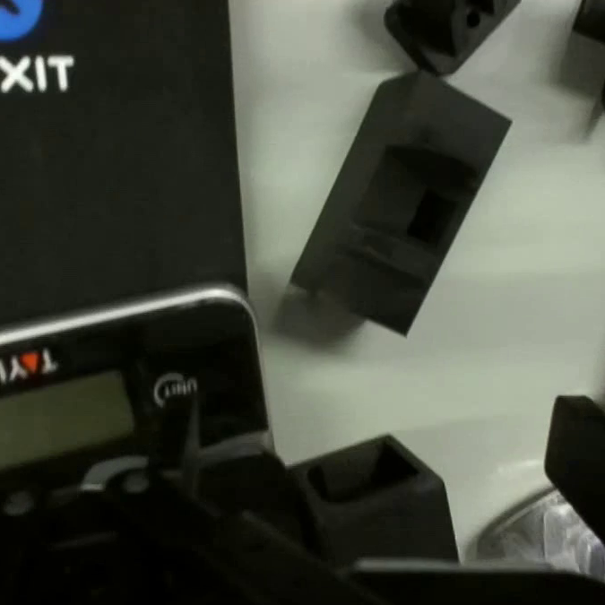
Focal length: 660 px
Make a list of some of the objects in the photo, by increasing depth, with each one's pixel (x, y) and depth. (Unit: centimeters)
1. black hollow plastic block: [423, 150], 20.0 cm
2. black hollow plastic block: [374, 498], 21.4 cm

